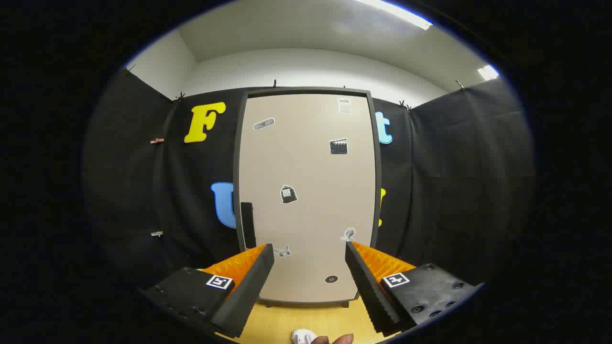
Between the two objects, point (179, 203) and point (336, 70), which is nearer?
point (179, 203)

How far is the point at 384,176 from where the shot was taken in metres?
0.911

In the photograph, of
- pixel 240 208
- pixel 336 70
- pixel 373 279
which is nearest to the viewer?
pixel 373 279

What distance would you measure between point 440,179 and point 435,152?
199mm

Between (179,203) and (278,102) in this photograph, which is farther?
(179,203)

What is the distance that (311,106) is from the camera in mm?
365

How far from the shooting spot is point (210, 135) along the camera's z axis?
0.740 metres

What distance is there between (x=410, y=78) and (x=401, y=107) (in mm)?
643

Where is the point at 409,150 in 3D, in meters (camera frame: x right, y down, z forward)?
(0.705, -0.224, 0.935)

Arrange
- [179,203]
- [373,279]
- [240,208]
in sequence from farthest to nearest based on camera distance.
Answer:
[179,203] → [240,208] → [373,279]

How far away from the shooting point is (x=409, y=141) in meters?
0.932

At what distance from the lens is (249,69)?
0.823 meters

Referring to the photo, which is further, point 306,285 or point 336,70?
point 336,70

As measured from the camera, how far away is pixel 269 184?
1.181 feet

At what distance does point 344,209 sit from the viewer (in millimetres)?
360

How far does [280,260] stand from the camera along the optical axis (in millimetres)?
357

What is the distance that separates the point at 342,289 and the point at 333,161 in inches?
17.67

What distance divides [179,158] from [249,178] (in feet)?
2.383

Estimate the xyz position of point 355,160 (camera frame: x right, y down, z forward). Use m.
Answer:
(0.107, -0.048, 0.361)

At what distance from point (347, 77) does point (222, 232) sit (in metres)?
1.456

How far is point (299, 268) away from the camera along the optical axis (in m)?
0.358

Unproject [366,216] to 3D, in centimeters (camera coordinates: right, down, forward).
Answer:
(13.8, 10.9, 35.9)

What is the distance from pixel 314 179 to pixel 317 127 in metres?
0.145
